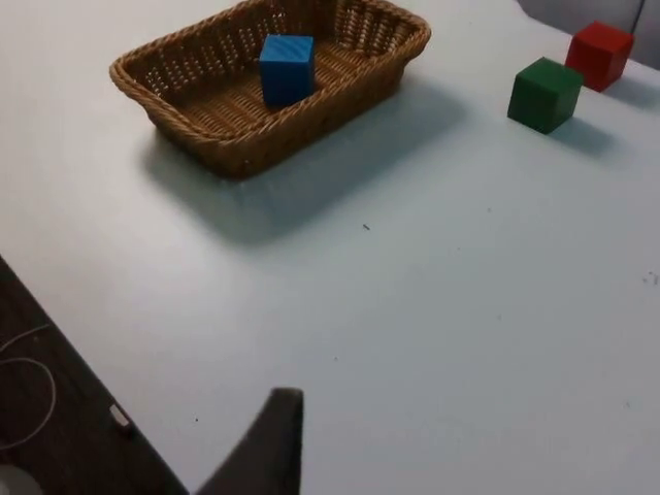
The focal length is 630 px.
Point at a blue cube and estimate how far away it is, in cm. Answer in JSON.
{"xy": [288, 69], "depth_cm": 62.7}
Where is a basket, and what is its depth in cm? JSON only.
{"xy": [237, 156], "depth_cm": 55.5}
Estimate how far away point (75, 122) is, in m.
0.66
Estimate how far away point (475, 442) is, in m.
0.41
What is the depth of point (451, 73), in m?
0.72
